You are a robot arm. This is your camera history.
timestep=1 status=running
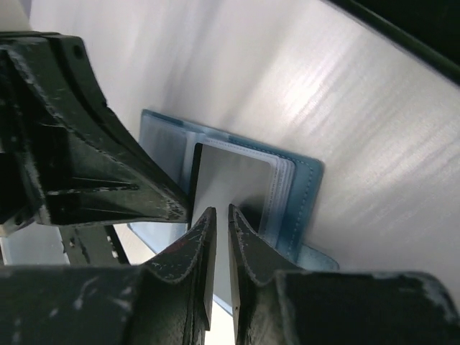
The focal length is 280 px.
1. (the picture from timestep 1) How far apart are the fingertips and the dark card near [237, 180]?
Around 2.1 cm
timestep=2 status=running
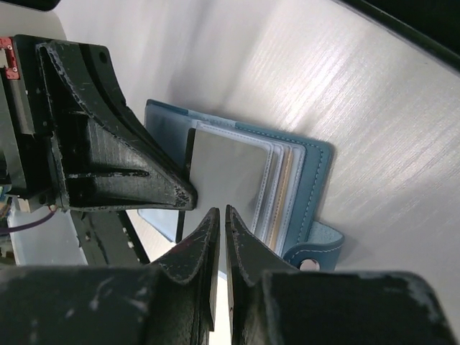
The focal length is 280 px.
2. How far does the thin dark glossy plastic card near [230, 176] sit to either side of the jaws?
0.4 cm right
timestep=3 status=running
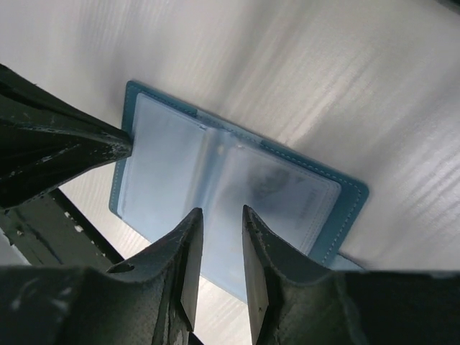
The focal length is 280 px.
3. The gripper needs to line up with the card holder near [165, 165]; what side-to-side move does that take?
3.7 cm left
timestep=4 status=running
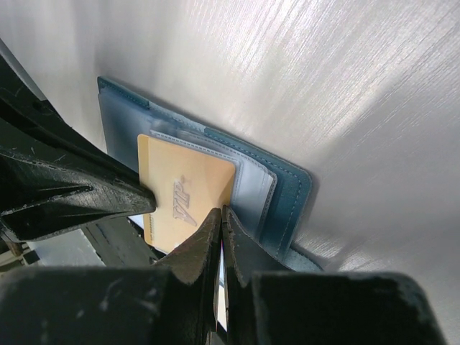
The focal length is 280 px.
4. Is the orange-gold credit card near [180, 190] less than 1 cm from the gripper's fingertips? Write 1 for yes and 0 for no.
0
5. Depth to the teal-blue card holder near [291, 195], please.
Around 11.9 cm
